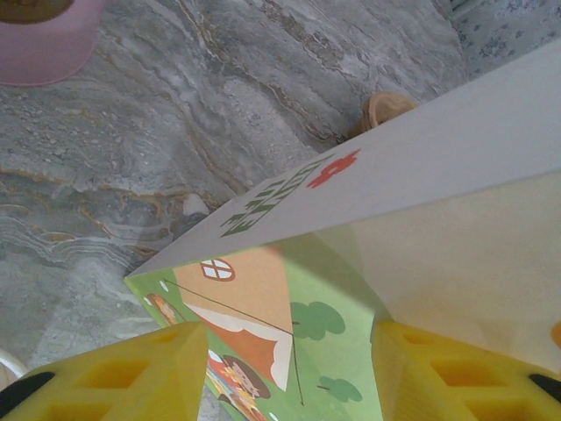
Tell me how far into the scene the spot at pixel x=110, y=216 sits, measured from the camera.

23.3 cm

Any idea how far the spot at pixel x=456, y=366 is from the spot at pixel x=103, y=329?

21.5 cm

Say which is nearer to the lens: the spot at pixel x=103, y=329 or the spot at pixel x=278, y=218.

The spot at pixel x=278, y=218

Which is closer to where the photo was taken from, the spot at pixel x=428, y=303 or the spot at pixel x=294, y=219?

The spot at pixel x=428, y=303

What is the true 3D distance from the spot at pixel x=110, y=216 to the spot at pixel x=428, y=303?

21.7 cm

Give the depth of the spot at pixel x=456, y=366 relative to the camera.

7.0 cm

